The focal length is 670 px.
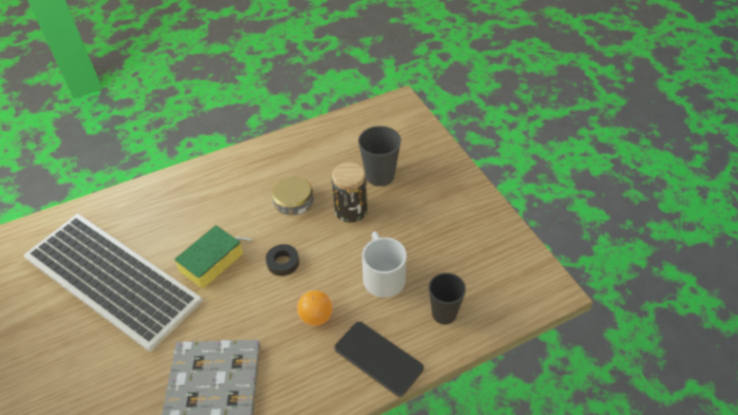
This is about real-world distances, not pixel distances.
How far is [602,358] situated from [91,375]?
1518 millimetres

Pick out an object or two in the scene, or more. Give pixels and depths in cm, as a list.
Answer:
- sponge (209, 255): 127.8 cm
- keyboard (114, 281): 127.7 cm
- cup (445, 292): 121.4 cm
- mug (384, 260): 129.6 cm

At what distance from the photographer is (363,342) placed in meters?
1.184

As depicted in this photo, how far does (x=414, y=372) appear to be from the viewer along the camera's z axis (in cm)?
114.3

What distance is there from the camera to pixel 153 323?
1.212 m

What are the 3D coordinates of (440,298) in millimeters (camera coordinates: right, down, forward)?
(131, 167, 1225)

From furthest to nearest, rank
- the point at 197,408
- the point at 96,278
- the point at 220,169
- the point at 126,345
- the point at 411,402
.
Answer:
the point at 411,402, the point at 220,169, the point at 96,278, the point at 126,345, the point at 197,408

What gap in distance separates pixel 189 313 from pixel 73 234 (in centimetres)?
31.7

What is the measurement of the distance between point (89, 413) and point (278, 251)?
427mm

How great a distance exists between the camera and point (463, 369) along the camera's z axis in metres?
1.169

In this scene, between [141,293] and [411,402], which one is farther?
[411,402]

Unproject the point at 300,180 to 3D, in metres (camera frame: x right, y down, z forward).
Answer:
(-0.143, -0.056, 1.406)

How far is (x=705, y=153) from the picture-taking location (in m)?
2.638

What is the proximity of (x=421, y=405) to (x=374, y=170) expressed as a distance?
906mm

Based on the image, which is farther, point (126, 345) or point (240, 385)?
point (126, 345)

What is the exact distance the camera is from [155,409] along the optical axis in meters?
1.123

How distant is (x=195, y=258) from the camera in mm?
1275

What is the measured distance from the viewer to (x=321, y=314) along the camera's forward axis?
3.878 ft
